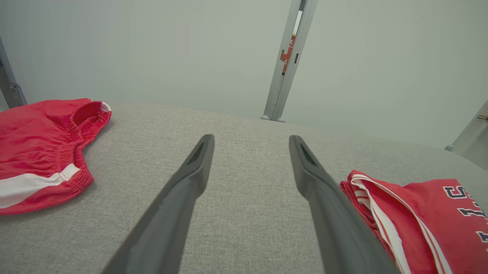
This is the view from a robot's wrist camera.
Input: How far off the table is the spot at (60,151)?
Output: ~21 mm.
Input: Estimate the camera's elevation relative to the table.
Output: ~193 mm.
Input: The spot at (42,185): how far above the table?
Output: ~25 mm.
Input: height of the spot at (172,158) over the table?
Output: ~0 mm.
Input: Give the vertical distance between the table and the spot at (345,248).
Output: ~141 mm.
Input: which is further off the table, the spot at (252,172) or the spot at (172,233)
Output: The spot at (172,233).
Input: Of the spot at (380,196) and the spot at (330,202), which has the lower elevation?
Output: The spot at (380,196).
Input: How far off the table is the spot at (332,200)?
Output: ~142 mm.
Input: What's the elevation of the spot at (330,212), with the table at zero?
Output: ~141 mm.
